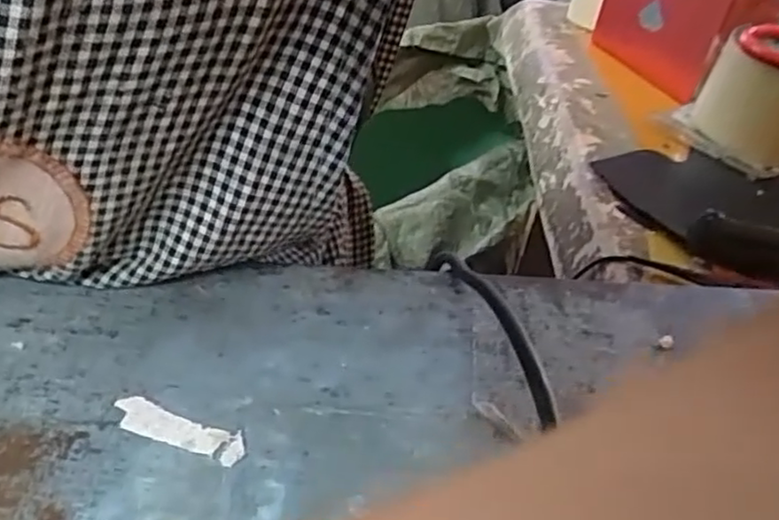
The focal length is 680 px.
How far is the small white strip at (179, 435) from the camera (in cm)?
18.8
